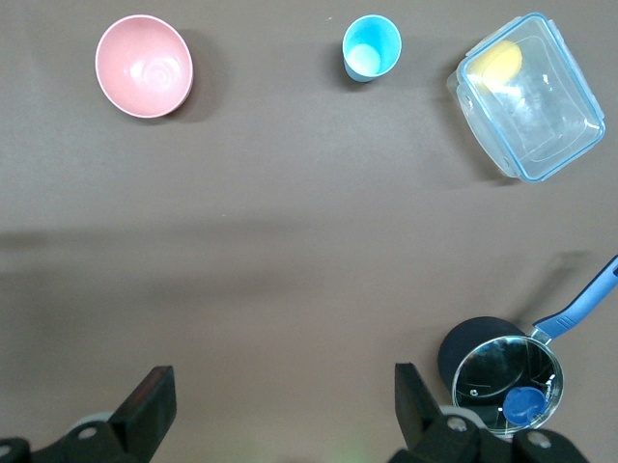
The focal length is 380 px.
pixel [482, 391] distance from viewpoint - 61.7 centimeters
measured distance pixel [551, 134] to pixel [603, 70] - 13.5 centimeters
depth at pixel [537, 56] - 53.1 centimeters
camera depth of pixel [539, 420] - 55.0 centimeters
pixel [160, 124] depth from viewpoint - 58.1 centimeters
